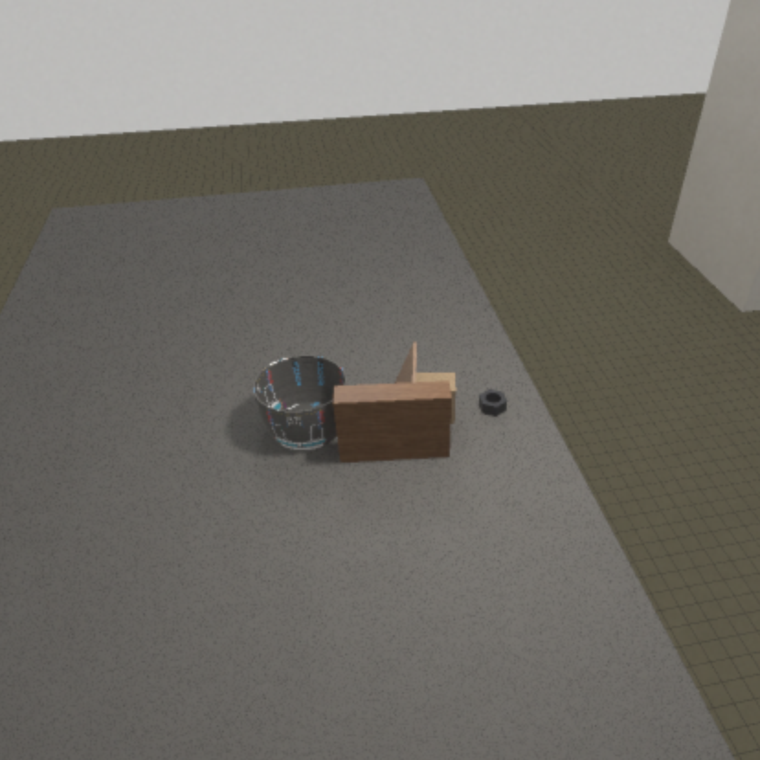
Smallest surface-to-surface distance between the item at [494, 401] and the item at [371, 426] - 8 cm
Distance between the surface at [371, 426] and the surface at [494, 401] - 23 cm
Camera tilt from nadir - 53 degrees
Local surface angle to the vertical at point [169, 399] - 90 degrees
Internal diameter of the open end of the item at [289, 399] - 13 cm
